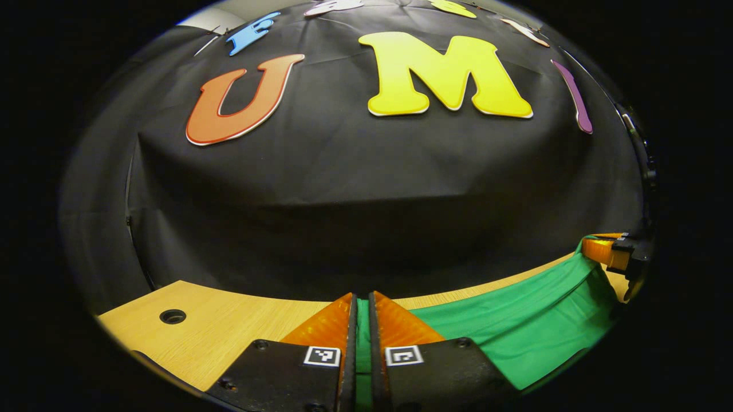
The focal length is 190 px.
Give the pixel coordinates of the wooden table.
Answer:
[229,320]

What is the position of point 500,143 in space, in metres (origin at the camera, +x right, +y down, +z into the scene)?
(0.234, -0.128, 0.238)

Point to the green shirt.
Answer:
(515, 326)

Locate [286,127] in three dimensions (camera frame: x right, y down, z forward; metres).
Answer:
(-0.133, -0.154, 0.260)

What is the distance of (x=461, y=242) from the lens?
275 mm

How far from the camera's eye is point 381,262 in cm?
28.0

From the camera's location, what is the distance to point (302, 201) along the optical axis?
266mm

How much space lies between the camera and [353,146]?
0.846 ft

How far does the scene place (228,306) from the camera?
0.209 meters

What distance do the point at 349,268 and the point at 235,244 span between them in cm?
22.9

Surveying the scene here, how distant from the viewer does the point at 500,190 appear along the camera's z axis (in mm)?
253

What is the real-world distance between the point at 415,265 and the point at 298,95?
39.8cm

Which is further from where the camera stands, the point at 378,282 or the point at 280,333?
the point at 378,282

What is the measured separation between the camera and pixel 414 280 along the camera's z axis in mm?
286

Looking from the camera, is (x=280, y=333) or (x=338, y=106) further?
(x=338, y=106)

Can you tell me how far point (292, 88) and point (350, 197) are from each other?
275mm

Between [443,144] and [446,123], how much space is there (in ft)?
0.152

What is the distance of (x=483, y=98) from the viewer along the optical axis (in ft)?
0.759
